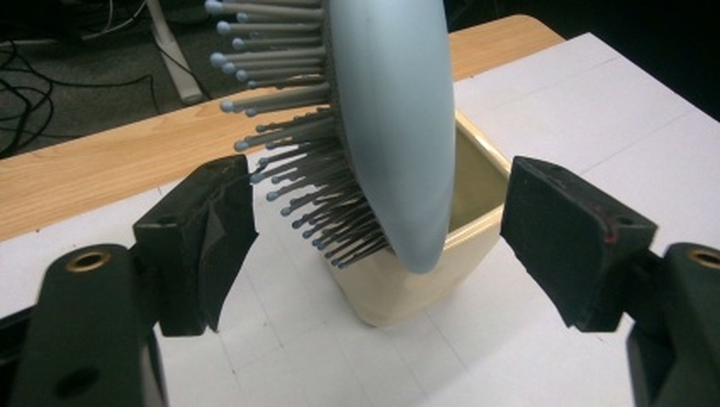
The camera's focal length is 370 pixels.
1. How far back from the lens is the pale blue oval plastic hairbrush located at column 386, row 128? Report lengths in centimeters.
Roughly 7cm.
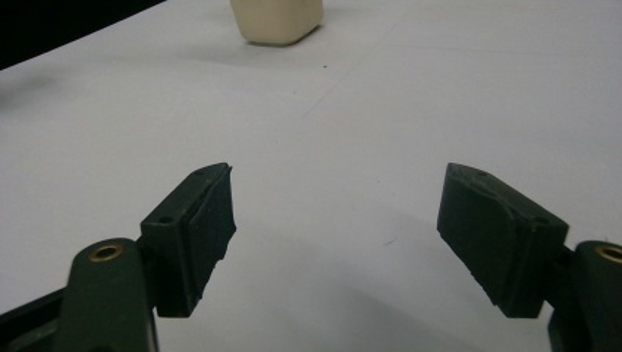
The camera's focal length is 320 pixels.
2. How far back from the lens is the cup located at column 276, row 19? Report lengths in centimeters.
Roughly 32cm.
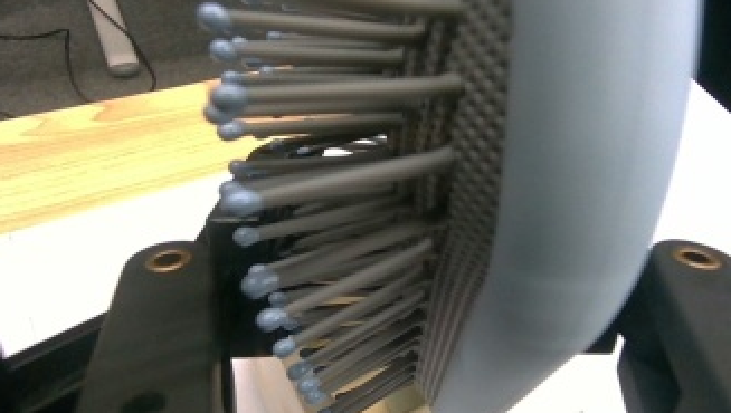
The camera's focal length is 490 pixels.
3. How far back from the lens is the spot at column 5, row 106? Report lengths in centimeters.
Roughly 112cm.
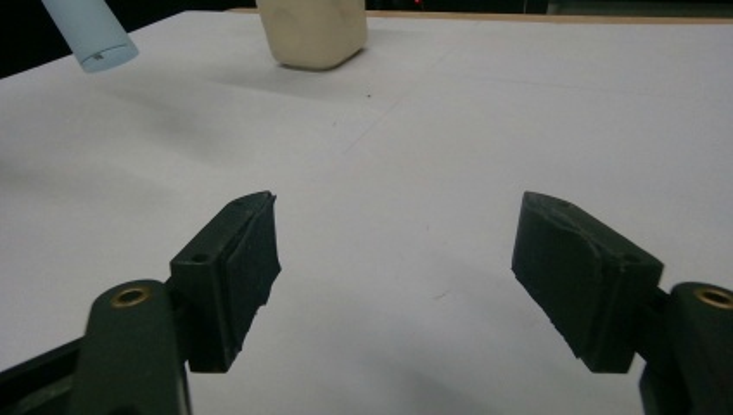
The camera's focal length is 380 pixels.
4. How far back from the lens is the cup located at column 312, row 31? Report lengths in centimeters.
Roughly 32cm.
